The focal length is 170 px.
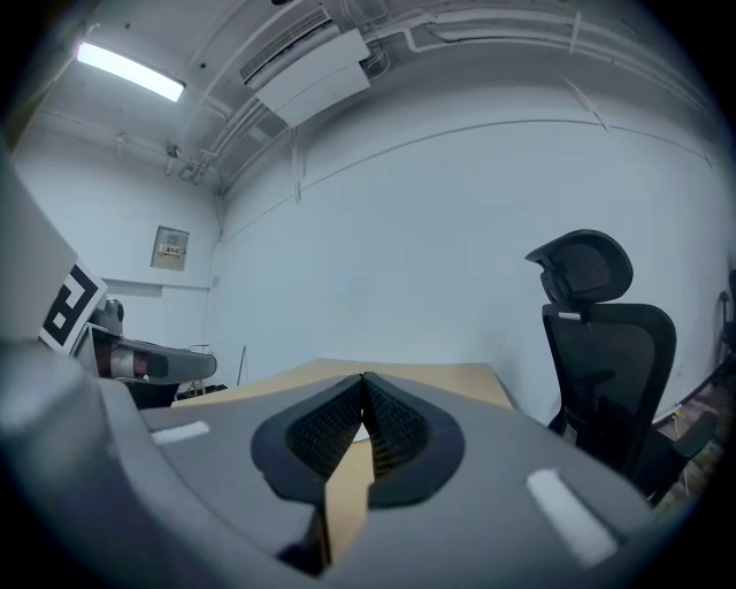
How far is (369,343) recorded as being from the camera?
3.059 ft

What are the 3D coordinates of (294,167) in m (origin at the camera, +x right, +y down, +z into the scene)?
(-0.669, -1.142, 1.350)

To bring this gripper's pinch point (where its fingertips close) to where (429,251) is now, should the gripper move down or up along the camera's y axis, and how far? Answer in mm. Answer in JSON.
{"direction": "up", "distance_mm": 253}

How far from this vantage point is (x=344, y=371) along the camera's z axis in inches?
32.11

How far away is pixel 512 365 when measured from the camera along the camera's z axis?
637mm

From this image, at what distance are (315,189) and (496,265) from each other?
1.348 metres

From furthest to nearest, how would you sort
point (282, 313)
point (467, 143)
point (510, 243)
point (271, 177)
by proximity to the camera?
point (271, 177)
point (282, 313)
point (467, 143)
point (510, 243)

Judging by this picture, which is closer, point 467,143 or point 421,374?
point 421,374

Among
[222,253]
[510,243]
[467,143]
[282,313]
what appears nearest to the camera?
[510,243]

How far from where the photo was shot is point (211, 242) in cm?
193.2

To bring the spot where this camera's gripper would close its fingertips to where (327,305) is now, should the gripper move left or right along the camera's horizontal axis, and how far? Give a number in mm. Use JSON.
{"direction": "left", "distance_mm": 243}

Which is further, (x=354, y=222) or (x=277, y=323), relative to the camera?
(x=277, y=323)

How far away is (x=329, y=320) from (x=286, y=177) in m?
1.456

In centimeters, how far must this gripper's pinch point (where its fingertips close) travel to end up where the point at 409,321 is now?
79.1

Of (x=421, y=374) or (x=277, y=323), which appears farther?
(x=277, y=323)

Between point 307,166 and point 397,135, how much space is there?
83.1 cm

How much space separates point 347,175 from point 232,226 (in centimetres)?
171.0

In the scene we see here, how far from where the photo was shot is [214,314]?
5.926 feet

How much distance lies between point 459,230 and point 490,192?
290 mm

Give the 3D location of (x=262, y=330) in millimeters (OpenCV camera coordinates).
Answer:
(-885, 343, 1328)

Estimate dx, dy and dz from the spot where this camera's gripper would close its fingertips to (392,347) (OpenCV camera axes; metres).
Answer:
(0.141, 0.249, 0.773)

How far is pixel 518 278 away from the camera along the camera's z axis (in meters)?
0.664

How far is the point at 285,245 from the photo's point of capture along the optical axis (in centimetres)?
130.4

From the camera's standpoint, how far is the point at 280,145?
1630 mm

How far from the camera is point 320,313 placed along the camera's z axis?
1.086m

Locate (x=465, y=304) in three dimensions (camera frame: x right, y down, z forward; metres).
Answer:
(0.464, 0.066, 0.759)

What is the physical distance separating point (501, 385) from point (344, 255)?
3.636 feet
